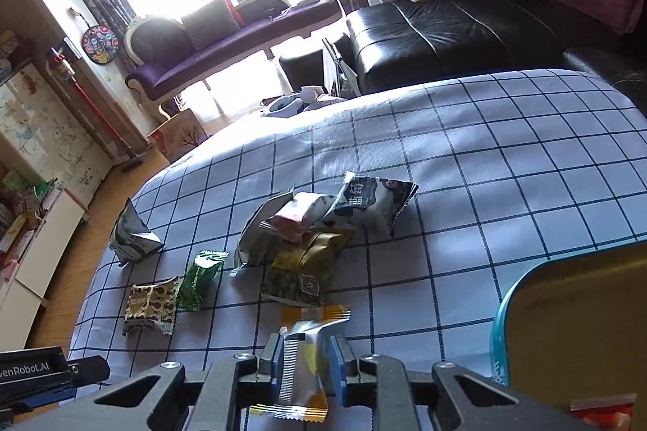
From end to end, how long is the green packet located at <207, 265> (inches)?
roughly 2.2 in
